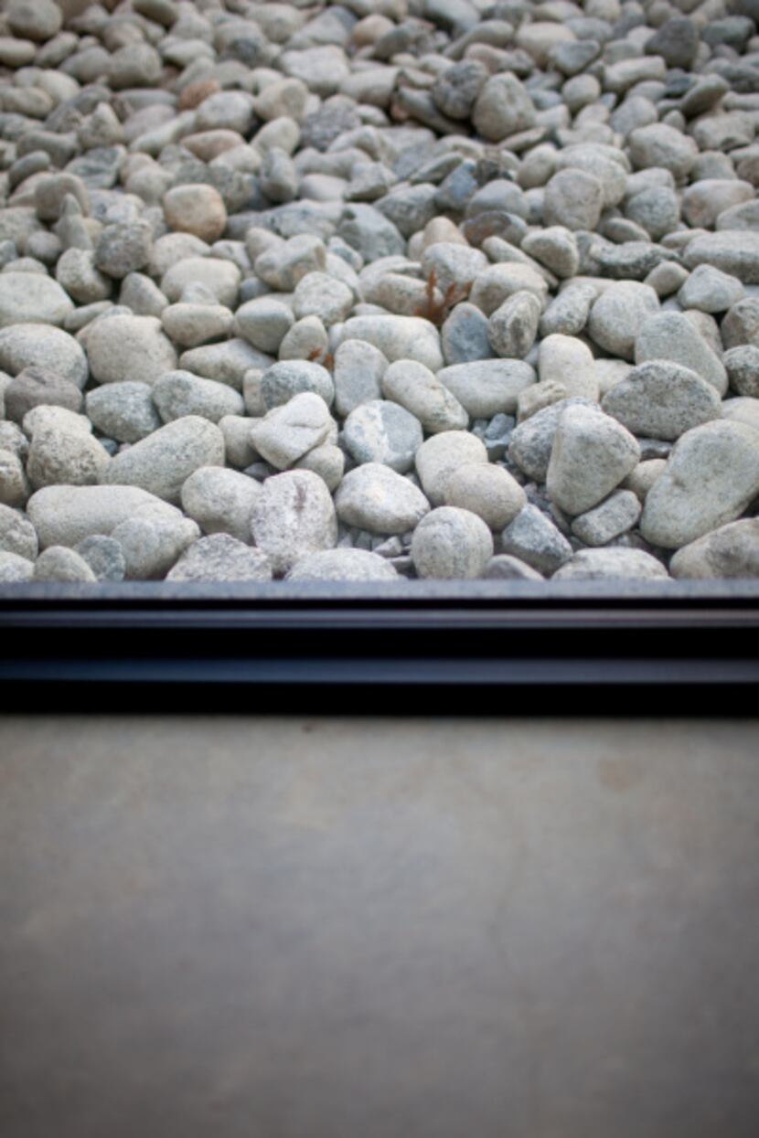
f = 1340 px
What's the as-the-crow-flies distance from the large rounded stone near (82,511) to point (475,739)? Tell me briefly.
They're about 396mm apart.
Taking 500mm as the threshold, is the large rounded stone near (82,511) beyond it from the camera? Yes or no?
yes
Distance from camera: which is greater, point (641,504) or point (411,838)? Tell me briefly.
Point (641,504) is the farther one.
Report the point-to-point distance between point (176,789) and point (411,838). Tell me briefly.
131mm or so.
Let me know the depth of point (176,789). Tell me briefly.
Close to 721mm.
